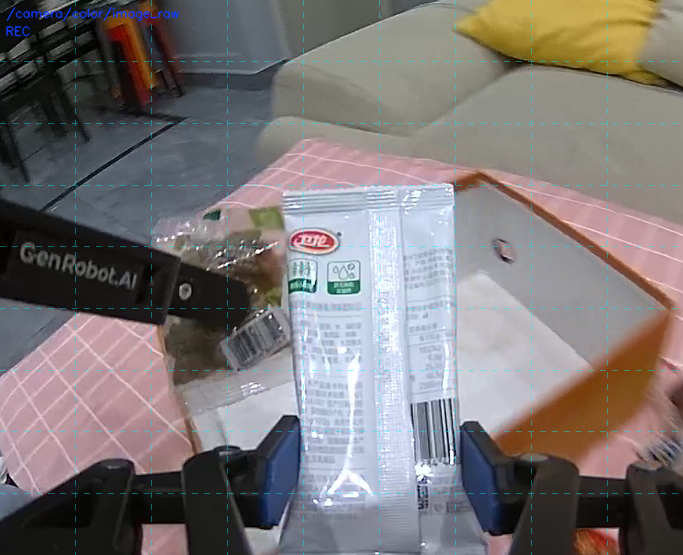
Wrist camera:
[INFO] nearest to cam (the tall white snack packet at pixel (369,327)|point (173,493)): point (173,493)
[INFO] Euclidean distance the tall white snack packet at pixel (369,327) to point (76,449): 16.2 in
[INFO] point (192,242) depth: 7.9 in
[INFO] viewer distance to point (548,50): 33.5 in
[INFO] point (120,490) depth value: 3.0 in
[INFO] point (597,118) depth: 27.3 in
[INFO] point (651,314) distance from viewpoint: 11.6 in
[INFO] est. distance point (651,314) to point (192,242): 11.0 in
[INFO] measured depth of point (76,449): 16.6 in
